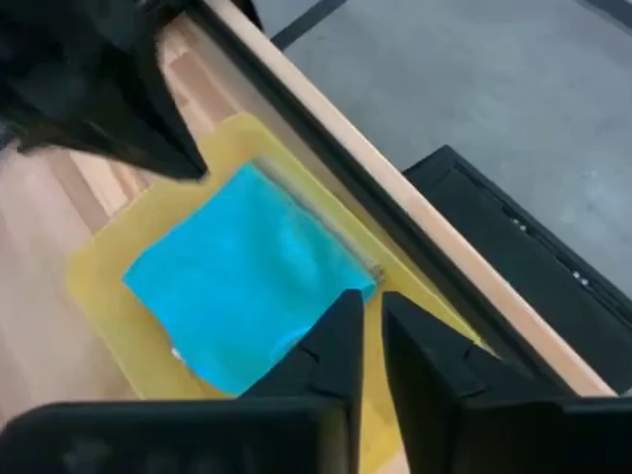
In the comparison between the surface at [105, 90] and the surface at [522, 83], the closer to the camera is the surface at [105, 90].
In the comparison between the surface at [339, 124] and the surface at [456, 333], the closer to the camera is the surface at [456, 333].
In the comparison between the surface at [495, 152] and the surface at [59, 242], the closer to the camera is the surface at [59, 242].
The camera sees the surface at [41, 63] at a depth of seventeen centimetres.
The estimated distance from the surface at [59, 242] to the surface at [522, 83] is one hundred twenty-eight centimetres.
The surface at [495, 152] and the surface at [105, 90] are one hundred twenty centimetres apart.
The 3D distance between the surface at [41, 63] and the surface at [456, 333] comes to eighteen centimetres.
